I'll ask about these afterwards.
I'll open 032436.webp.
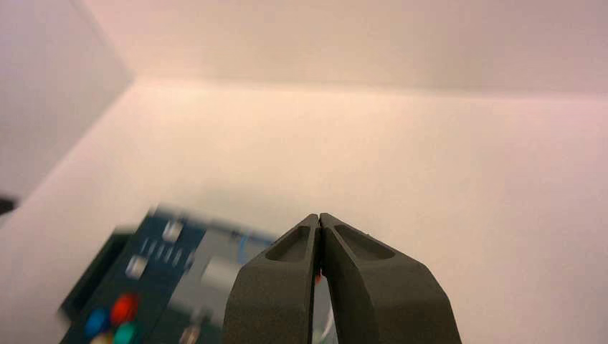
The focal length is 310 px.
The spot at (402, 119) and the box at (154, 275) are 462 millimeters apart.
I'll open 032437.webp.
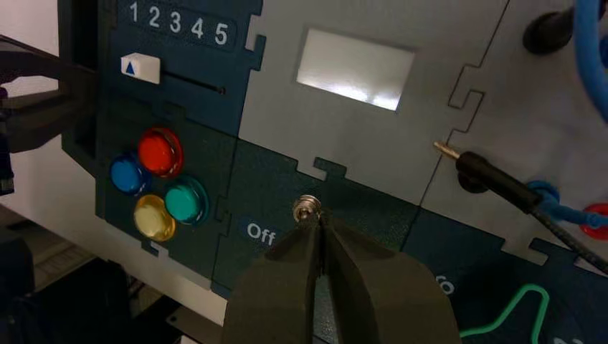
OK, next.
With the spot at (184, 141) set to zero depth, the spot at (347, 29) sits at -47 millimeters.
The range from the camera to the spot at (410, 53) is 128 millimeters.
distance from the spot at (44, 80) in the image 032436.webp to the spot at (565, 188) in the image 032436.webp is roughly 975 millimeters
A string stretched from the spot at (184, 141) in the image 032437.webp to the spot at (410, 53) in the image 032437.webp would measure 131 millimeters.
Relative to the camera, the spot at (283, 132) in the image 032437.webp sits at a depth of 157 millimeters.
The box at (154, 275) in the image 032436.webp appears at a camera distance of 382 millimeters.
